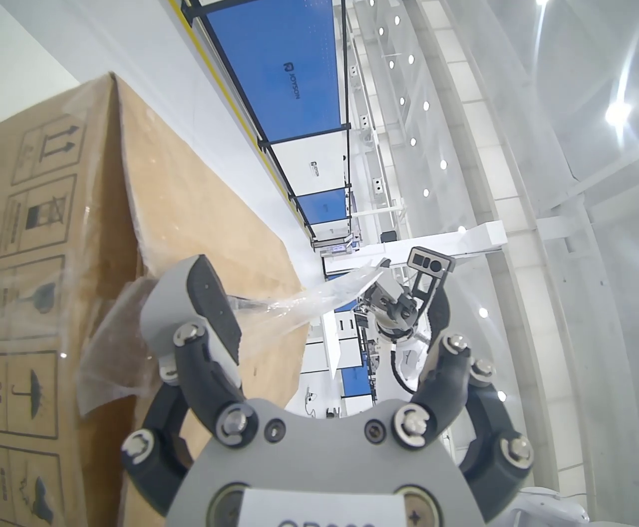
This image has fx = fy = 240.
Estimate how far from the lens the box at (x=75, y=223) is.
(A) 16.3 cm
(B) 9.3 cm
(B)
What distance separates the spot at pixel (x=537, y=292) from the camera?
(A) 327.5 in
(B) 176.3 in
(B)
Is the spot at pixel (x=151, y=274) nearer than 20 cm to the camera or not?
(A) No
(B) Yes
(B)
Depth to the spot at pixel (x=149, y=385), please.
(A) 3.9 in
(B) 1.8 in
(A)
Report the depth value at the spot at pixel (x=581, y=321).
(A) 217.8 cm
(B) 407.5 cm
(B)
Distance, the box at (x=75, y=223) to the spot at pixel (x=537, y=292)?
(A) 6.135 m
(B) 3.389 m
(A)
